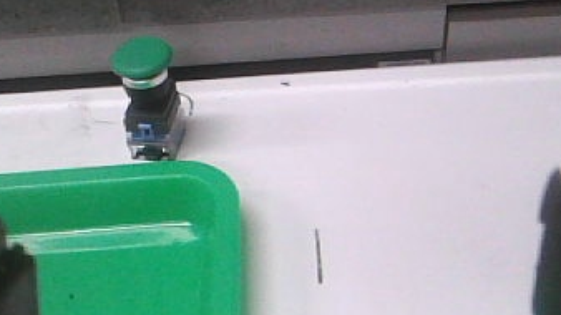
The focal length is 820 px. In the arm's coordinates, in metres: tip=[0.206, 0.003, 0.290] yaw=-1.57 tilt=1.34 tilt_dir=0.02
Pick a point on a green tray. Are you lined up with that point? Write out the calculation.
Green tray: at (117, 314)
Where the gripper would land if lowered straight down: below the picture
Offset right in the picture: about -0.110 m
Offset up in the picture: about 0.200 m
Picture right, in the arm's axes = (cos(yaw), sin(yaw)) = (cos(-1.57), sin(-1.57)) = (0.001, -1.000)
Picture up, in the arm's axes = (-sin(yaw), cos(yaw)) = (1.000, 0.001)
Move = offset right * picture right + offset up * picture up = -0.110 * (0.001, -1.000) + 0.200 * (1.000, 0.001) = (0.200, 0.110) m
New position = tip + move = (0.206, 0.003) + (0.200, 0.110) = (0.406, 0.113) m
Length of the move = sqrt(0.200^2 + 0.110^2) = 0.228 m
Lined up (within 0.02 m)? 0.228 >= 0.02, so no
